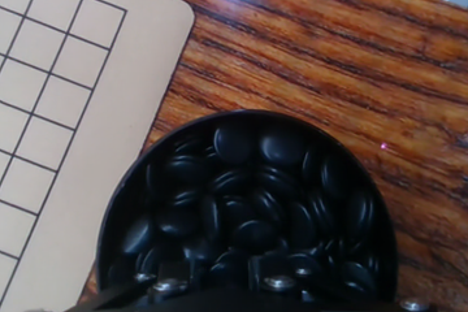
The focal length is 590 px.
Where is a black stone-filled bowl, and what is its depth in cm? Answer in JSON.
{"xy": [247, 187], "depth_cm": 26.0}
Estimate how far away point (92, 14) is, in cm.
30.8
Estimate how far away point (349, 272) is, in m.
0.259
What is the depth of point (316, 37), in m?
0.312
